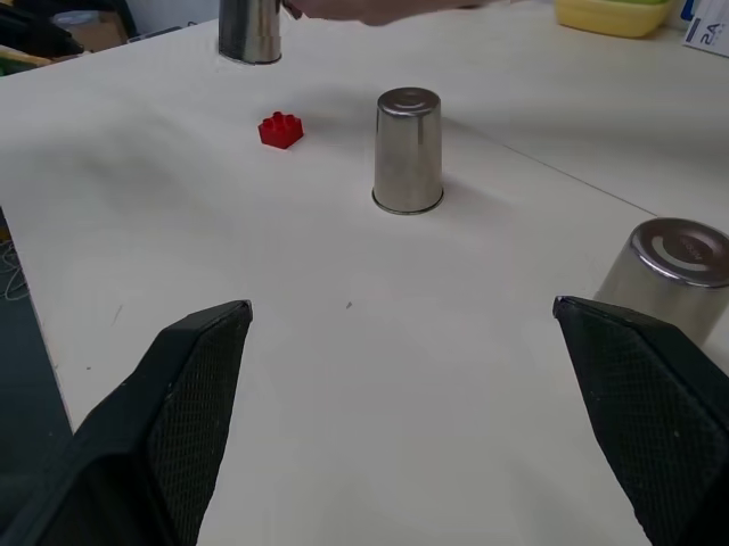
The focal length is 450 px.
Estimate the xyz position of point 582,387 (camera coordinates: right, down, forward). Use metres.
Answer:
(0.046, 0.024, 0.092)

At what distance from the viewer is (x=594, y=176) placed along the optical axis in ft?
1.159

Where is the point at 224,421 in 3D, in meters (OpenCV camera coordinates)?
(-0.025, 0.028, 0.083)

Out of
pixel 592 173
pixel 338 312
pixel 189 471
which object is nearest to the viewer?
pixel 189 471

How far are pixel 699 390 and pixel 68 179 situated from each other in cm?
45.6

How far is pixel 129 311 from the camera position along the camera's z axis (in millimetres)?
278

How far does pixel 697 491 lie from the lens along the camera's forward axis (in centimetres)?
6.1

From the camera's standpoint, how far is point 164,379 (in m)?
0.066

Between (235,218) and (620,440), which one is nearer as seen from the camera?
(620,440)

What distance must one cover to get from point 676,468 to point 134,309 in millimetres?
283

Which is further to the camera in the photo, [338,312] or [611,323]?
[338,312]

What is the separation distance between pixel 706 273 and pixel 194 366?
201 mm

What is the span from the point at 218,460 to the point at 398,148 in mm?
258

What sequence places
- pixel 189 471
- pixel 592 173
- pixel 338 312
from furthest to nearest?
pixel 592 173, pixel 338 312, pixel 189 471

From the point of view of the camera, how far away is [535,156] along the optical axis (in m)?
0.377

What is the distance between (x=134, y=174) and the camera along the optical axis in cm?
38.9

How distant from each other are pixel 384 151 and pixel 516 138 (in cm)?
15.5

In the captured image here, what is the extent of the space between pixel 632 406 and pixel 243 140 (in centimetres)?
41.0

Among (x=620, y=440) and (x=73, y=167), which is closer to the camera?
(x=620, y=440)

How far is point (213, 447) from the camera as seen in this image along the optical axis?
0.077m

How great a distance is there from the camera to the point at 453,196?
13.53 inches

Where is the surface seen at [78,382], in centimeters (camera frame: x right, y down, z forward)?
(-15.3, 6.0, 24.3)

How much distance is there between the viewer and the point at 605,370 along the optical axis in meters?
0.083
